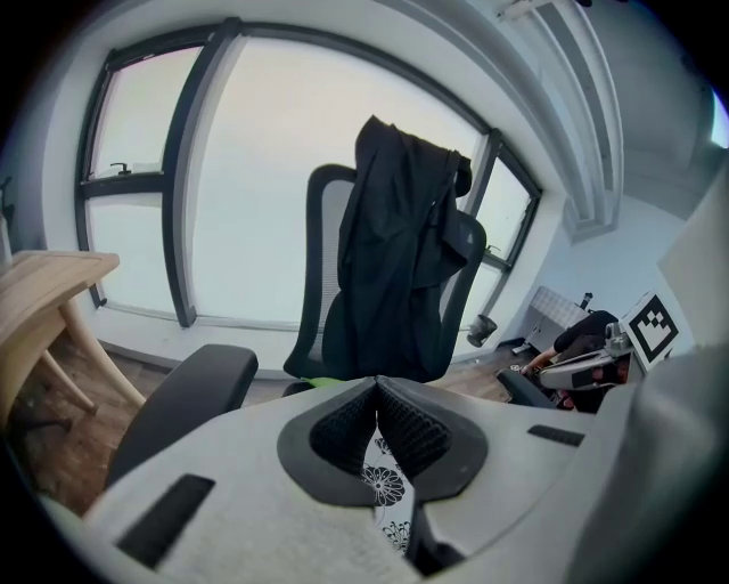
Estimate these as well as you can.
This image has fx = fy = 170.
(1) Give me the depth of the point at (483,316).
(1) 69.6 cm
(2) 148.4 cm
(3) 316.2 cm
(4) 32.7 cm
Solution: (2) 148.4 cm
(2) Give me the depth of the point at (221,374).
(1) 13.4 cm
(2) 6.7 cm
Solution: (1) 13.4 cm
(3) Give me the depth of the point at (308,331).
(1) 59.9 cm
(2) 36.9 cm
Solution: (2) 36.9 cm
(4) Give me the depth of the point at (471,148).
(1) 86.1 cm
(2) 123.9 cm
Solution: (1) 86.1 cm
(5) Give me the depth of the point at (379,382).
(1) 9.9 cm
(2) 19.2 cm
Solution: (1) 9.9 cm
(6) Give me the depth of the point at (435,136).
(1) 41.6 cm
(2) 77.3 cm
(3) 22.4 cm
(4) 143.6 cm
Solution: (2) 77.3 cm
(7) How far does the point at (498,220) lie from the point of view of this shot?
(1) 117.1 cm
(2) 191.5 cm
(3) 313.0 cm
Solution: (1) 117.1 cm
(8) Any idea how far the point at (221,374) is from the point at (435,136)?
(1) 130.4 cm
(2) 67.8 cm
(3) 250.7 cm
Solution: (1) 130.4 cm
